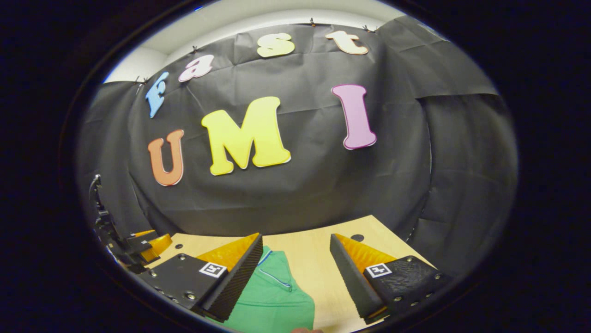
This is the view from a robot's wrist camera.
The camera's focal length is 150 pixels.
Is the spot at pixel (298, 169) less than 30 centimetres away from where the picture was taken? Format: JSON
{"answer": false}
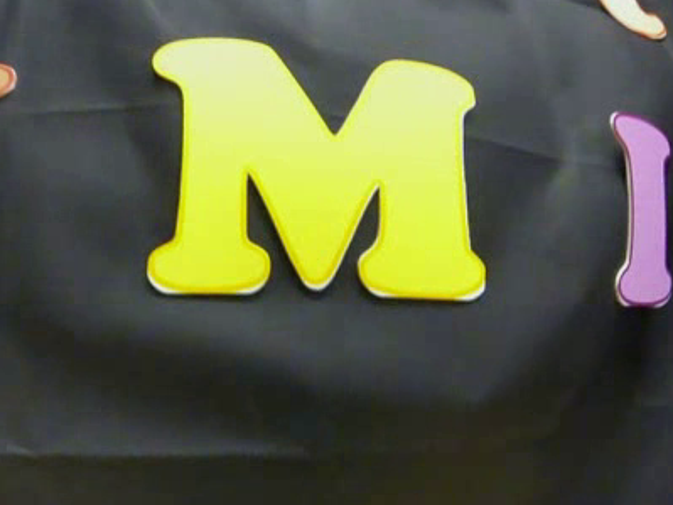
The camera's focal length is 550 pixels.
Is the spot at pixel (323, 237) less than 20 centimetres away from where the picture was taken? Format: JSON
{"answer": false}
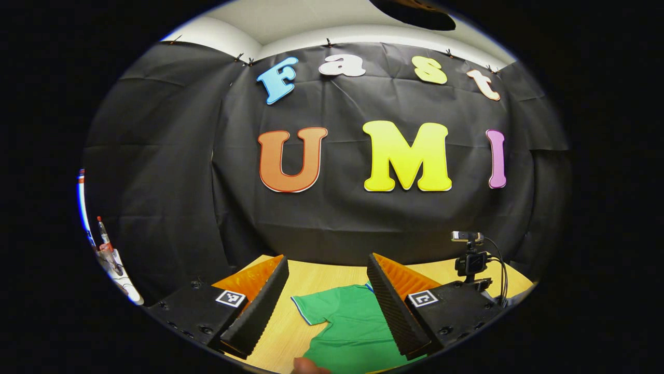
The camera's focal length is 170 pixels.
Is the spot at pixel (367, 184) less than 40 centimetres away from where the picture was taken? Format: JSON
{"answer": false}
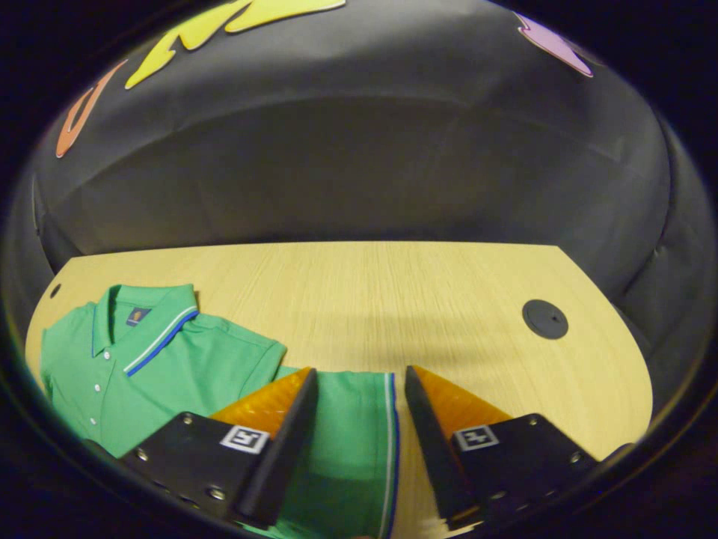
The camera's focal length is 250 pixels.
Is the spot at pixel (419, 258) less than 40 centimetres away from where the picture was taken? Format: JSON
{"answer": true}
